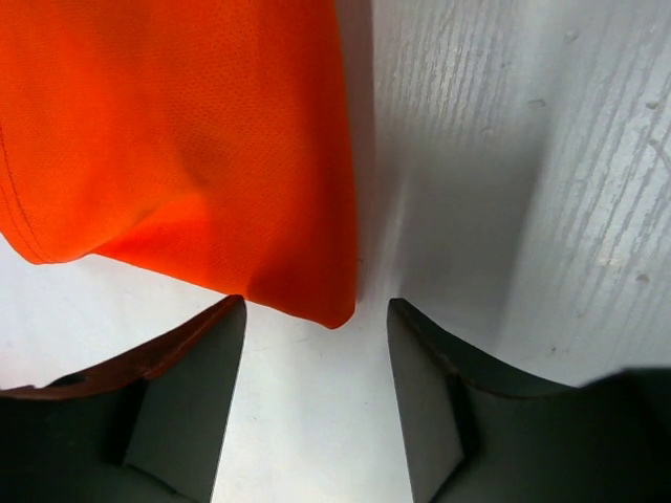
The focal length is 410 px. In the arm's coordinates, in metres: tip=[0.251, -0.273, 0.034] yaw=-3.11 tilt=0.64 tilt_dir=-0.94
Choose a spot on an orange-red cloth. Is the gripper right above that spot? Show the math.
Orange-red cloth: pixel (175, 136)
Where the gripper would land: (318, 301)
Gap right in the picture ~ -0.045 m
Gap up in the picture ~ 0.057 m
Picture right, in the arm's axes = (cos(yaw), sin(yaw)) = (cos(-3.11), sin(-3.11)) = (-1.000, -0.032)
Picture up, in the arm's axes = (-sin(yaw), cos(yaw)) = (0.032, -1.000)
Move = gap right * picture right + gap up * picture up = -0.045 * (-1.000, -0.032) + 0.057 * (0.032, -1.000) = (0.047, -0.056) m
Goal = tip + move = (0.251, -0.273) + (0.047, -0.056) = (0.298, -0.329) m
Distance to move = sqrt(0.047**2 + (-0.056)**2) = 0.073 m
Lined up (within 0.02 m)? 0.073 >= 0.02, so no
